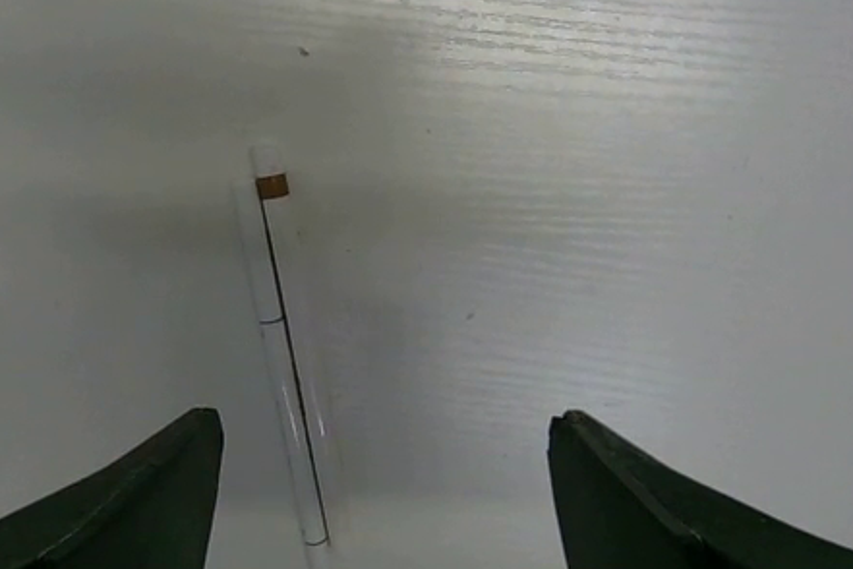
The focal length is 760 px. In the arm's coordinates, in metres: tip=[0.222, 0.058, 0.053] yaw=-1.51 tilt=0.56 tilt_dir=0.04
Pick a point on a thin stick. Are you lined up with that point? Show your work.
Thin stick: at (287, 360)
Where the gripper would land: (382, 313)
Gap right in the picture ≈ -0.028 m
Gap up in the picture ≈ -0.014 m
Picture right, in the arm's axes = (cos(yaw), sin(yaw)) = (cos(-1.51), sin(-1.51)) = (0.061, -0.998)
Picture up, in the arm's axes = (-sin(yaw), cos(yaw)) = (0.998, 0.061)
Move = gap right · picture right + gap up · picture up = -0.028 · (0.061, -0.998) + (-0.014) · (0.998, 0.061) = (-0.016, 0.027) m
Target = tip + move = (0.222, 0.058) + (-0.016, 0.027) = (0.206, 0.085) m
Length of the move = √((-0.016)² + 0.027²) = 0.031 m
Lined up (within 0.02 m)? 0.031 ≥ 0.02, so no
